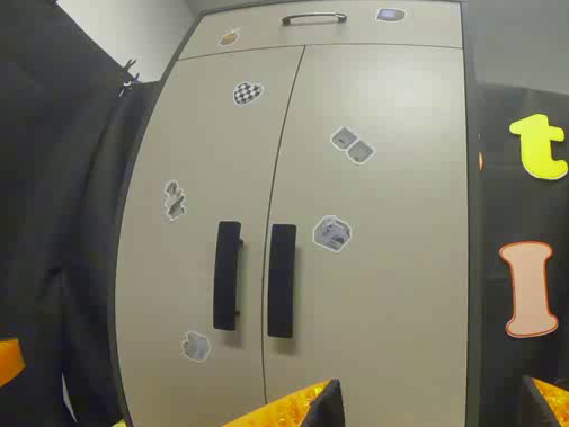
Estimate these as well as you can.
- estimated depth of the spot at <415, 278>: 39.0 centimeters.
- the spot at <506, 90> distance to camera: 109.1 centimeters.
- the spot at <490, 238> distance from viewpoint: 92.9 centimeters.
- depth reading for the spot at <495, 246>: 91.7 centimeters.
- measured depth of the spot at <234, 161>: 51.1 centimeters.
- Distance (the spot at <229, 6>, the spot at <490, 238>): 99.0 centimeters.
